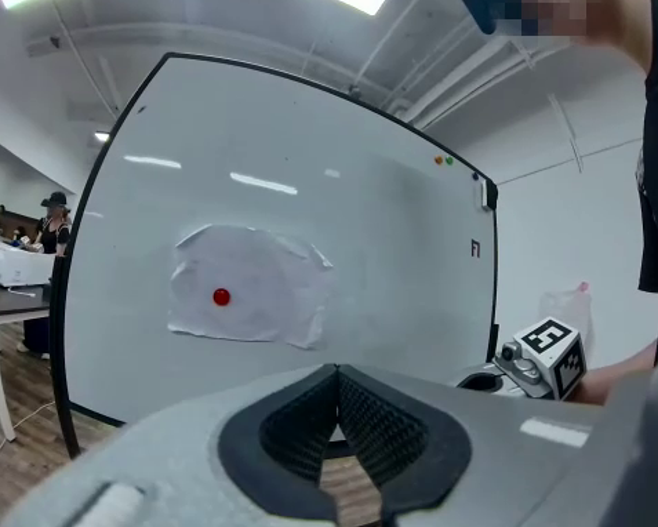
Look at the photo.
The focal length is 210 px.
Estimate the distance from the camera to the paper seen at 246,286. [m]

0.387

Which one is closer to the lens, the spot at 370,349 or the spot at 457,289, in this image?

spot at 370,349

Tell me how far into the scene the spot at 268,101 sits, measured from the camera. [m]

0.442

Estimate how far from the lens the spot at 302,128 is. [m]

0.464

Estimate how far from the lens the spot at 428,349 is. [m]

0.518

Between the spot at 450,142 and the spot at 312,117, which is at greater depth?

spot at 450,142

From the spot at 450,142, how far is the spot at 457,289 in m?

2.000

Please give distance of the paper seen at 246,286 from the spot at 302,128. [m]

0.397

